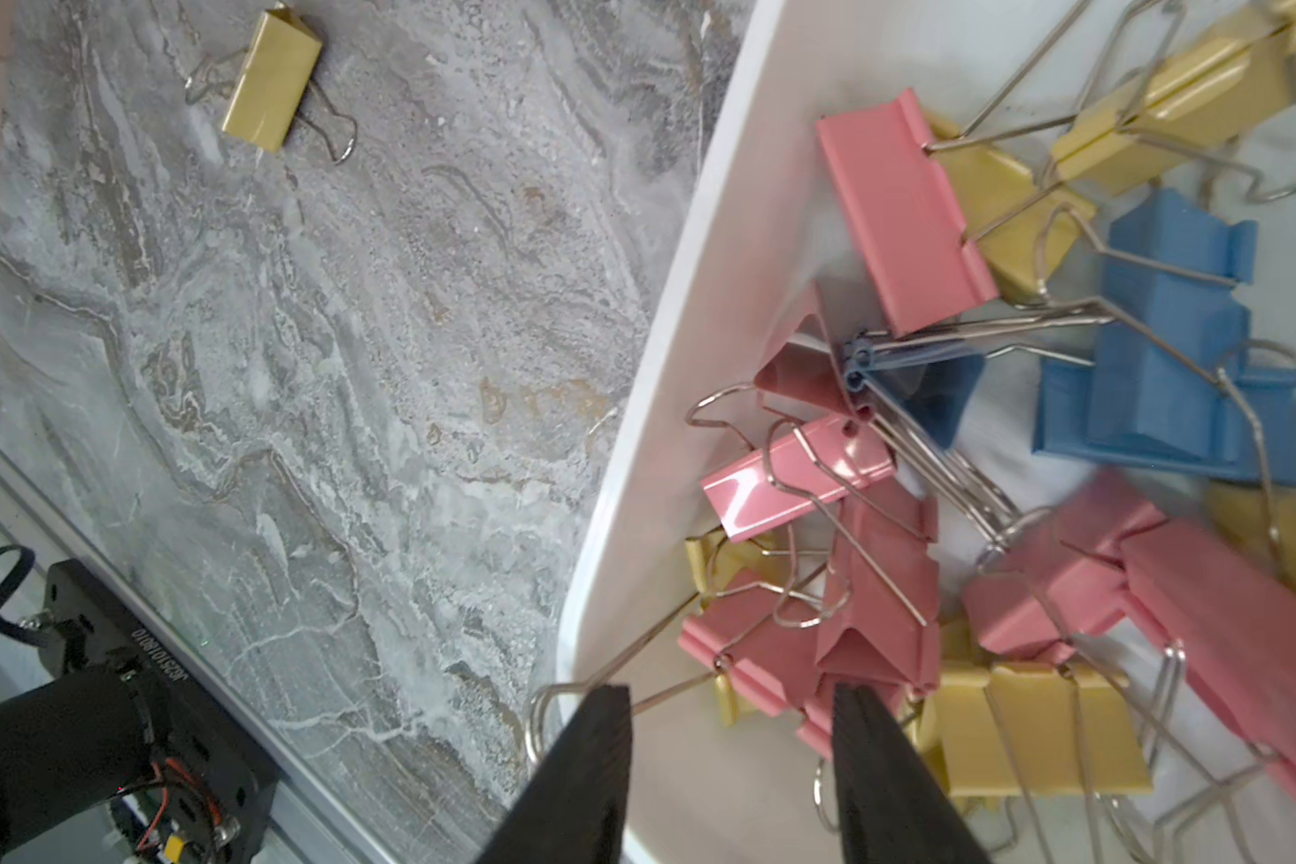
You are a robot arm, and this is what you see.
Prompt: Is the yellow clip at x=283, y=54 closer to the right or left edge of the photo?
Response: Left

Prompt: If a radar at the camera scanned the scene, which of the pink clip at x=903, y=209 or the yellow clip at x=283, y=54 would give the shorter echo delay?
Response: The pink clip

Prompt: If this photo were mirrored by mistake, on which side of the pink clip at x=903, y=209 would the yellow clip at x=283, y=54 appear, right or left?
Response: Right

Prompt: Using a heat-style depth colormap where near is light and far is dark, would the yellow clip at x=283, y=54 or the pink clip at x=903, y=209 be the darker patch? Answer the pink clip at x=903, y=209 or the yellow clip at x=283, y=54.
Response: The yellow clip

